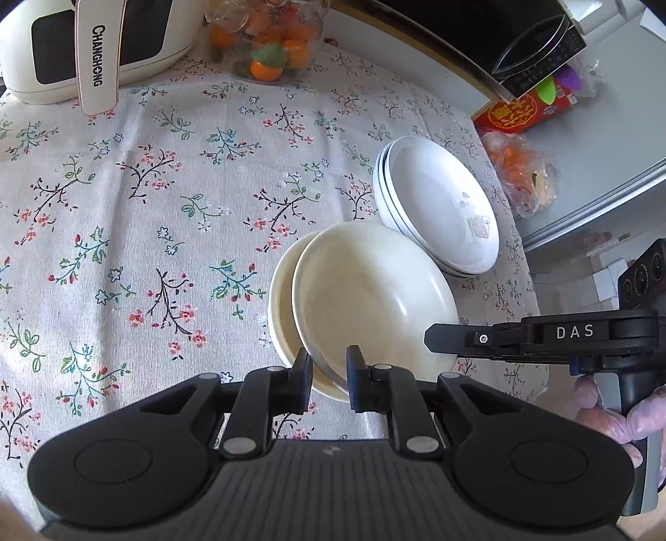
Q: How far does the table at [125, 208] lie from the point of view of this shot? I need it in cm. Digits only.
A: 19.0
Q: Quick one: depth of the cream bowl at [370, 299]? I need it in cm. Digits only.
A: 21.0
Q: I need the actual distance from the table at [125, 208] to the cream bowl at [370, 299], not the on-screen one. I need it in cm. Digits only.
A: 19.4
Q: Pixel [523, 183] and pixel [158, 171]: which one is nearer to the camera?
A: pixel [158, 171]
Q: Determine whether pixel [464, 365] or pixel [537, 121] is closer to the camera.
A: pixel [464, 365]
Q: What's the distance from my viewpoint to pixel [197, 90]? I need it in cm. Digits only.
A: 24.8
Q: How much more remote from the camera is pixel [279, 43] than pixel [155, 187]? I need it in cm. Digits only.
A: 5.5
